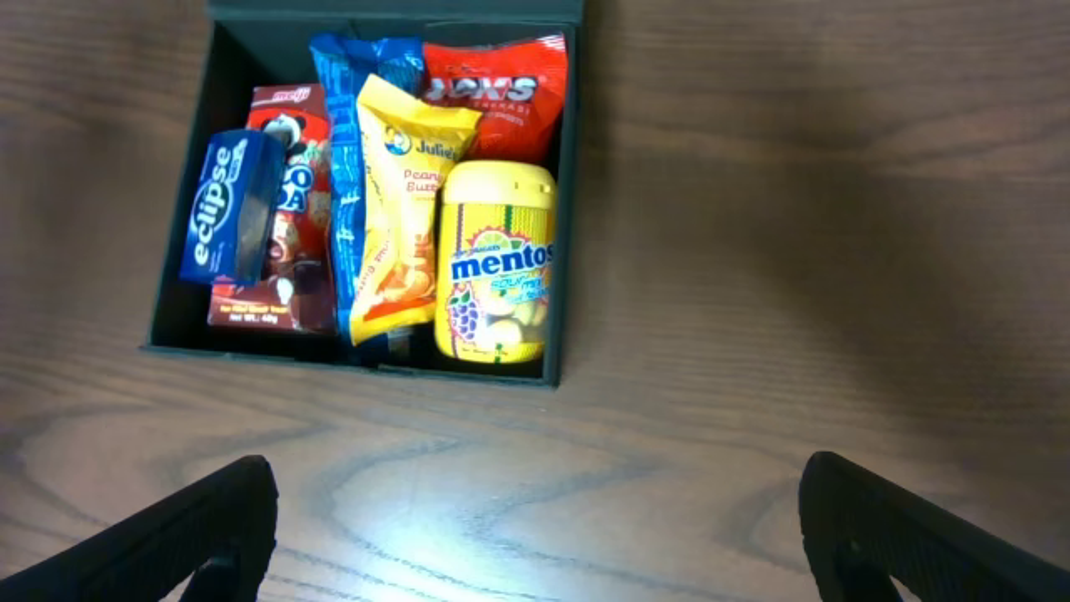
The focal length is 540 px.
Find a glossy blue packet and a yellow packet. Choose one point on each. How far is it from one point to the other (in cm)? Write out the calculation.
Glossy blue packet: pixel (236, 199), depth ~ 26.2 cm
Yellow packet: pixel (418, 134), depth ~ 24.9 cm
Difference across the image ~ 9.5 cm
Depth difference = 26.2 - 24.9 = 1.3 cm
Total distance = sqrt(difference across the image**2 + depth difference**2) = sqrt(9.5**2 + 1.3**2) = 9.6 cm
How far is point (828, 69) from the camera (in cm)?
33.4
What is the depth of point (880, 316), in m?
0.305
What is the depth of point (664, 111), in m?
0.339
